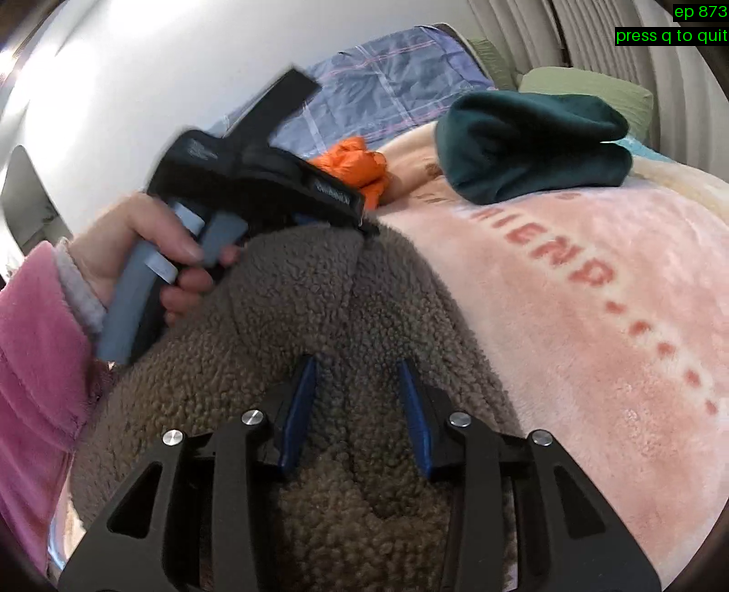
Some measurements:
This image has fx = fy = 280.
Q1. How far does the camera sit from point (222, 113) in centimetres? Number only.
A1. 91

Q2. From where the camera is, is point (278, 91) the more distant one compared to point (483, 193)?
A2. no

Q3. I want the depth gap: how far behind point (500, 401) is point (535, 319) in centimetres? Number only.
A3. 3

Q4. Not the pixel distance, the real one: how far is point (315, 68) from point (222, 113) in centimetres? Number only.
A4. 45

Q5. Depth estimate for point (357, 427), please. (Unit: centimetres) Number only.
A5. 10

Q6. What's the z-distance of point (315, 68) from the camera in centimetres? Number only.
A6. 80

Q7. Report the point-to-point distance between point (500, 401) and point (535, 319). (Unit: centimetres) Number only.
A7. 6

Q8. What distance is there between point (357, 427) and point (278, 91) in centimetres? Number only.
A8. 18

